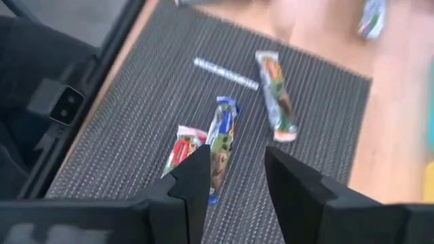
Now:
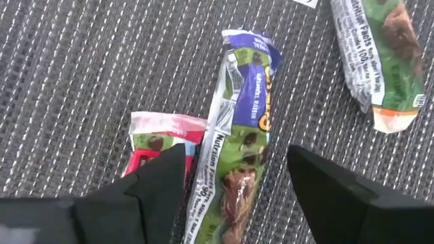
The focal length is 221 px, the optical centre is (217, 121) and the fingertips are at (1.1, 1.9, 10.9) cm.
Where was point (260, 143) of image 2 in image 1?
[229, 141]
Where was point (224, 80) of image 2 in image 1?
[216, 116]
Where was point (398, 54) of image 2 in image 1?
[285, 111]
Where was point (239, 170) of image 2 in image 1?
[220, 151]
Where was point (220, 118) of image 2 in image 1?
[214, 130]
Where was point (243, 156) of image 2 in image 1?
[222, 146]
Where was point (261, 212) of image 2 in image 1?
[232, 170]
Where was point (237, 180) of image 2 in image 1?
[219, 155]
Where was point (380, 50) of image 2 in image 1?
[279, 109]
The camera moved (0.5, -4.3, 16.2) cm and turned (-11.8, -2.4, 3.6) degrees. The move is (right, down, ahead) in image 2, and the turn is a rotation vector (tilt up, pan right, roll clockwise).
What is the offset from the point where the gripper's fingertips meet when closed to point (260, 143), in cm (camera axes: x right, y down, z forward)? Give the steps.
Same point in image 1: (229, 141)
Lens distortion: small
With the camera's turn undone = (229, 141) rotated by (11.8, 2.4, -3.6) degrees = (238, 94)
Disparity in y = 94 − 143 = -49 px
Pixels from centre = 94 − 121 = -27 px
Depth = (focal length × move down − pixels from centre × move ahead) / disparity = (221 × (-4.3) − (-27) × 16.2) / (-49) = (-950.3 − (-437.4)) / (-49) = -512.9 / (-49) = 10.5 cm
Right of the camera = (x − centre x) × depth / focal length = (260 − 217) × 10.5 / 221 = 2.0 cm
Down from the camera = (y − centre y) × depth / focal length = (143 − 121) × 10.5 / 221 = 1.0 cm
Offset = (right, down, depth) − fingertips = (2.0, 1.0, 10.5) − (1.1, 1.9, 10.9) = (0.9, -0.9, -0.4) cm
Between the fingers? yes
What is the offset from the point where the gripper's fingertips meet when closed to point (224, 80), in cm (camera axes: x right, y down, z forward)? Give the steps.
Same point in image 1: (216, 116)
Lens distortion: small
With the camera's turn undone = (216, 116) rotated by (11.8, 2.4, -3.6) degrees = (224, 69)
Disparity in y = 69 − 80 = -11 px
Pixels from centre = 69 − 121 = -52 px
Depth = (focal length × move down − pixels from centre × move ahead) / disparity = (221 × (-4.3) − (-52) × 16.2) / (-11) = (-950.3 − (-842.4)) / (-11) = -107.9 / (-11) = 9.8 cm
Right of the camera = (x − centre x) × depth / focal length = (224 − 217) × 9.8 / 221 = 0.3 cm
Down from the camera = (y − centre y) × depth / focal length = (80 − 121) × 9.8 / 221 = -1.8 cm
Offset = (right, down, depth) − fingertips = (0.3, -1.8, 9.8) − (1.1, 1.9, 10.9) = (-0.8, -3.7, -1.1) cm
Between the fingers? no
